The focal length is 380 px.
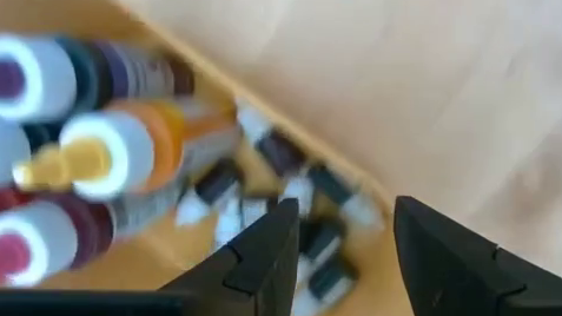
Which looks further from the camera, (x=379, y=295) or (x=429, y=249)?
(x=379, y=295)

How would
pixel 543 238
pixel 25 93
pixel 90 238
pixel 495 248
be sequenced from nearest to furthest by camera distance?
pixel 495 248 < pixel 25 93 < pixel 90 238 < pixel 543 238

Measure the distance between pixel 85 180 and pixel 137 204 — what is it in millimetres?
58

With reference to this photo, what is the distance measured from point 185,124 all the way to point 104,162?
0.122 feet

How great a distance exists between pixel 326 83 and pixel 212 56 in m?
0.064

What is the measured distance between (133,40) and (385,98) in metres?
0.129

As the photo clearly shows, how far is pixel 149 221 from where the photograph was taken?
19.7cm

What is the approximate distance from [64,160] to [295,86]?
0.117 m

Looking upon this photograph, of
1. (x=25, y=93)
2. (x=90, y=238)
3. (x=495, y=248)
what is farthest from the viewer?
(x=90, y=238)

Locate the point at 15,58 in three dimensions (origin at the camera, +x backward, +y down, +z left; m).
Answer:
(-0.127, -0.033, 0.086)

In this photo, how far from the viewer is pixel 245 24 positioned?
202mm

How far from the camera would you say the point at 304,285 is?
0.207 meters

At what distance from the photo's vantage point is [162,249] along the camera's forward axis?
0.780ft

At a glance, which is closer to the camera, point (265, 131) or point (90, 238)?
point (90, 238)

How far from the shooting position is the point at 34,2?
15.3 centimetres

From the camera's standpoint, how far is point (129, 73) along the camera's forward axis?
0.533ft

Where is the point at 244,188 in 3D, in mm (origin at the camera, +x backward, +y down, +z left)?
(-215, 17, 20)

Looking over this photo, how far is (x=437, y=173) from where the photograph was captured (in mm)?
194

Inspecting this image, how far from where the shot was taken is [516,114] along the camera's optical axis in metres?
0.181

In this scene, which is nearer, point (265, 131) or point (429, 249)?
point (429, 249)

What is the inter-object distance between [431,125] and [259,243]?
145mm

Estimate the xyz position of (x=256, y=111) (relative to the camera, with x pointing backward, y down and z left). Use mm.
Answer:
(-196, -24, 12)

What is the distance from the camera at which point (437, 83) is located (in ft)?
0.611
